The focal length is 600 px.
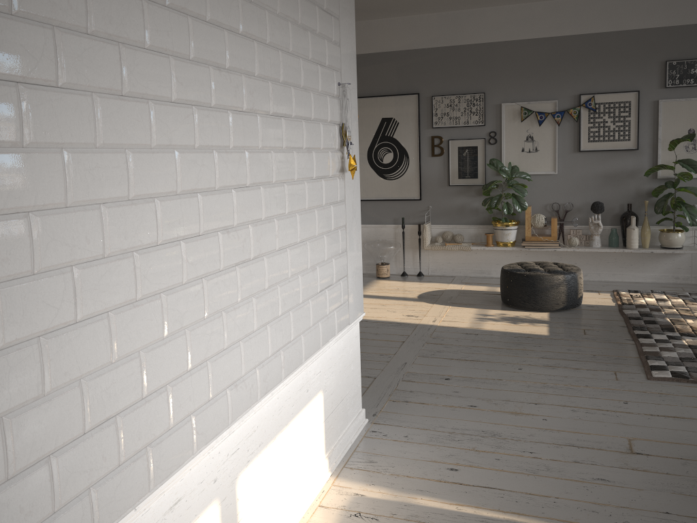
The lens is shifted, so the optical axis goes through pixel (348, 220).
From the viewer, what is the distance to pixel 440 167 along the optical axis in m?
6.96

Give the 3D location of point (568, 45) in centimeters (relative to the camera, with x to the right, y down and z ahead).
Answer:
(234, -185, 639)

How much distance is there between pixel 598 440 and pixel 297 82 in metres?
2.22

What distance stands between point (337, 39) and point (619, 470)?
2286 millimetres

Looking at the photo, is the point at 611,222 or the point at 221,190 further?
the point at 611,222

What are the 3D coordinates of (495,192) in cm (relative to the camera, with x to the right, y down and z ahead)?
(165, -32, 679)

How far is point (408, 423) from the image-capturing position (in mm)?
3170

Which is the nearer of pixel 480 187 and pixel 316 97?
pixel 316 97

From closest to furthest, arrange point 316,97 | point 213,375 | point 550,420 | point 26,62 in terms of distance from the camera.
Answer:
point 26,62 < point 213,375 < point 316,97 < point 550,420

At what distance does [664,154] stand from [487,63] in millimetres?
2064

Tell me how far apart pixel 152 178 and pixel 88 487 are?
701 millimetres

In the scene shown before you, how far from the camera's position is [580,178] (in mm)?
6491

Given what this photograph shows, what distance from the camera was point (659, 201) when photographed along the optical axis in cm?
605

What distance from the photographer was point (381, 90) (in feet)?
23.2

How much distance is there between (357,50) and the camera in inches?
281

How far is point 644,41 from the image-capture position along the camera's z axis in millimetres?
6157

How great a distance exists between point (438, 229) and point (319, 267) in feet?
15.3

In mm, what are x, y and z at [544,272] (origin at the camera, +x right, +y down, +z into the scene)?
(1738, 459, 5347)

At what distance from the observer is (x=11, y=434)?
1.09 m

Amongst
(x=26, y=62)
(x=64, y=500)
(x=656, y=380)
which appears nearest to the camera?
(x=26, y=62)

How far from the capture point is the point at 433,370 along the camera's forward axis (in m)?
3.95

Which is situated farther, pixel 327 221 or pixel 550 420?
pixel 550 420

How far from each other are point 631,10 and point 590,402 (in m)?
4.50
